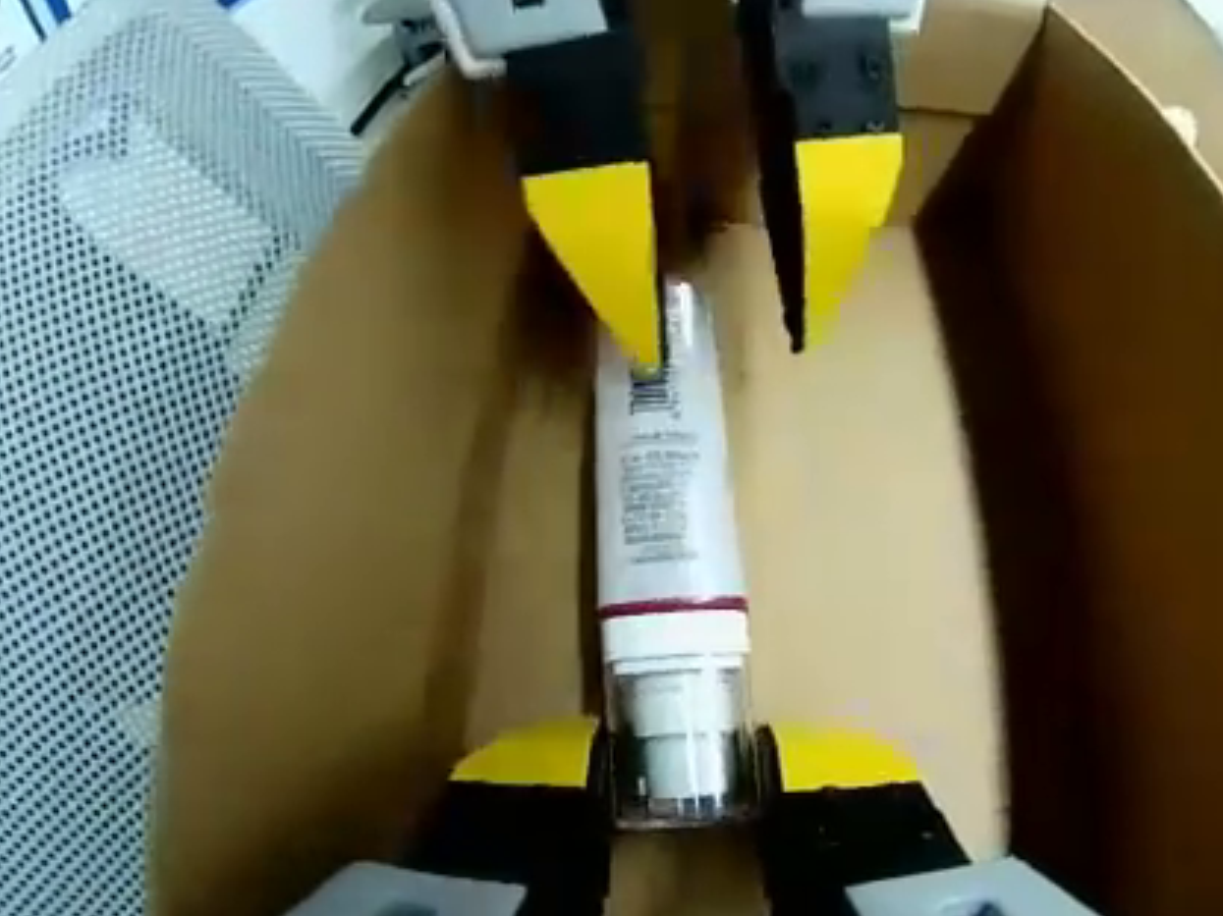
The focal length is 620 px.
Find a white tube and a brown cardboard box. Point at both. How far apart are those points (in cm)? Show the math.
White tube: at (670, 587), depth ≈ 11.4 cm
Brown cardboard box: at (1071, 537), depth ≈ 12.8 cm
Difference across the image ≈ 9.6 cm
Depth difference = 12.8 - 11.4 = 1.4 cm
Distance = √(difference across the image² + depth difference²) = √(9.6² + 1.4²) = 9.7 cm
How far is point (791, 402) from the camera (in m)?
0.161
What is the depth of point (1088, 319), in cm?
12.4
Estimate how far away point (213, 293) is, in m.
0.154
